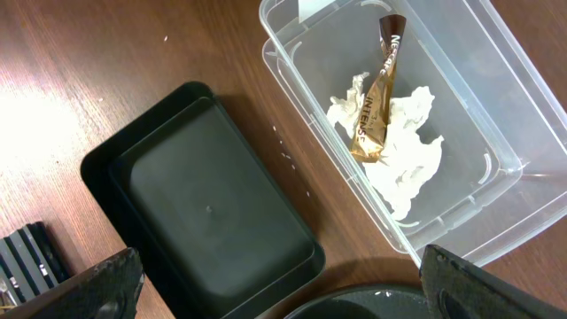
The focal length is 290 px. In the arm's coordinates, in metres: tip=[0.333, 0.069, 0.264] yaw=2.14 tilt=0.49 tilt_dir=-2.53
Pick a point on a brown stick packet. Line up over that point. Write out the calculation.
Brown stick packet: pixel (367, 146)
Spot straight below the gripper: (287, 194)
Error right in the image ~ 0.093 m
Error up in the image ~ 0.059 m
Image right, in the arm's axes = (cos(yaw), sin(yaw)) = (cos(2.14), sin(2.14)) = (-0.539, 0.842)
Image up, in the arm's axes = (-sin(yaw), cos(yaw)) = (-0.842, -0.539)
Move = error right * image right + error up * image up = 0.093 * (-0.539, 0.842) + 0.059 * (-0.842, -0.539) = (-0.100, 0.047) m
Target = tip + move = (0.333, 0.069) + (-0.100, 0.047) = (0.233, 0.116) m
Distance to move = sqrt((-0.100)**2 + 0.047**2) = 0.110 m
Lined up already (within 0.02 m)? 0.110 >= 0.02, so no
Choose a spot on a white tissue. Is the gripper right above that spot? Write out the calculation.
White tissue: pixel (406, 167)
Spot straight below the gripper: (287, 194)
Error right in the image ~ 0.141 m
Error up in the image ~ 0.035 m
Image right, in the arm's axes = (cos(yaw), sin(yaw)) = (cos(2.14), sin(2.14)) = (-0.539, 0.842)
Image up, in the arm's axes = (-sin(yaw), cos(yaw)) = (-0.842, -0.539)
Move = error right * image right + error up * image up = 0.141 * (-0.539, 0.842) + 0.035 * (-0.842, -0.539) = (-0.105, 0.100) m
Target = tip + move = (0.333, 0.069) + (-0.105, 0.100) = (0.228, 0.169) m
Distance to move = sqrt((-0.105)**2 + 0.100**2) = 0.145 m
Lined up (within 0.02 m)? 0.145 >= 0.02, so no
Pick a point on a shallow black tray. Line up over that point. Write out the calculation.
Shallow black tray: pixel (198, 208)
Spot straight below the gripper: (287, 194)
Error right in the image ~ -0.115 m
Error up in the image ~ -0.020 m
Image right, in the arm's axes = (cos(yaw), sin(yaw)) = (cos(2.14), sin(2.14)) = (-0.539, 0.842)
Image up, in the arm's axes = (-sin(yaw), cos(yaw)) = (-0.842, -0.539)
Move = error right * image right + error up * image up = -0.115 * (-0.539, 0.842) + (-0.020) * (-0.842, -0.539) = (0.079, -0.086) m
Target = tip + move = (0.333, 0.069) + (0.079, -0.086) = (0.412, -0.017) m
Distance to move = sqrt(0.079**2 + (-0.086)**2) = 0.117 m
Lined up already (within 0.02 m)? 0.117 >= 0.02, so no
